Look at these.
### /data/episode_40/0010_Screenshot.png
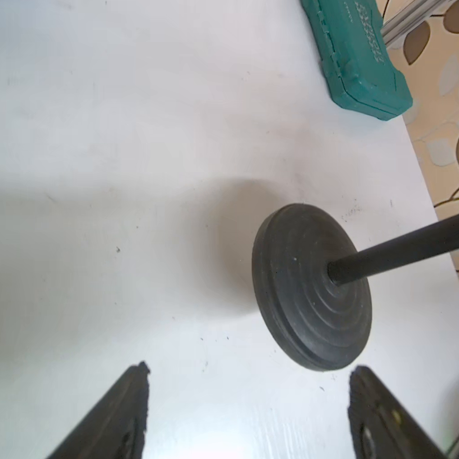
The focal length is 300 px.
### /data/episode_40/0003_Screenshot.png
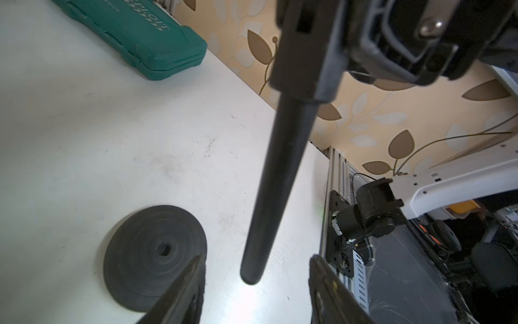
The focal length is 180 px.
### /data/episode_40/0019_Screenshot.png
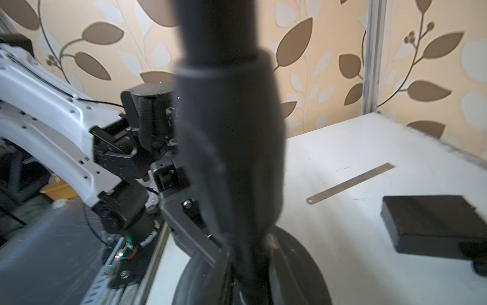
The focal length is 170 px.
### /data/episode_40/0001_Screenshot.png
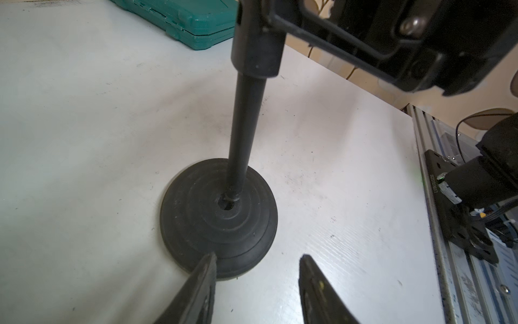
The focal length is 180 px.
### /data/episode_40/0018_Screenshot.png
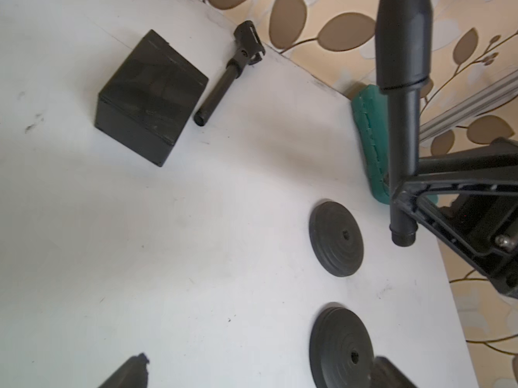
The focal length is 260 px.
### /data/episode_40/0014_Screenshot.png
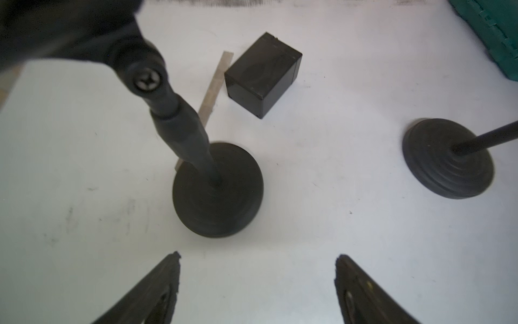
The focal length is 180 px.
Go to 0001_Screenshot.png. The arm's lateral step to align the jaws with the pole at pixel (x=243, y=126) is 0.9 cm left.
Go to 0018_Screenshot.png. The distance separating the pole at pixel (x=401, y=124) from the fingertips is 15.7 cm.
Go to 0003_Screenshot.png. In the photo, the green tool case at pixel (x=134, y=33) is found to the left of the gripper.
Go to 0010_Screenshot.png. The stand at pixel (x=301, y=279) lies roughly 11.5 cm from the fingertips.
